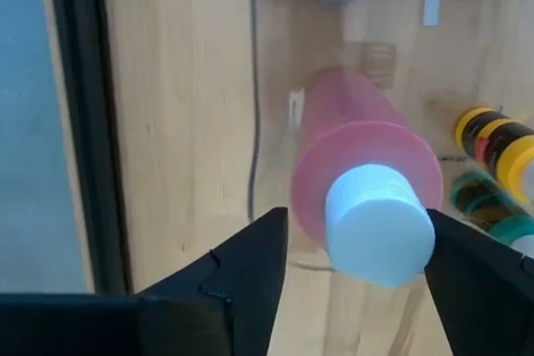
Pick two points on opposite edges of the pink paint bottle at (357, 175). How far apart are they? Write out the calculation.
Real span ≈ 4.5 cm
Edge pixels: (296, 166), (441, 189)
Apparent span = √((441 − 296)² + (189 − 166)²) = 147 px
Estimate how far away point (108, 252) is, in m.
0.263
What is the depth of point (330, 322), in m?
0.311
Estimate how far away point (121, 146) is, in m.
0.252
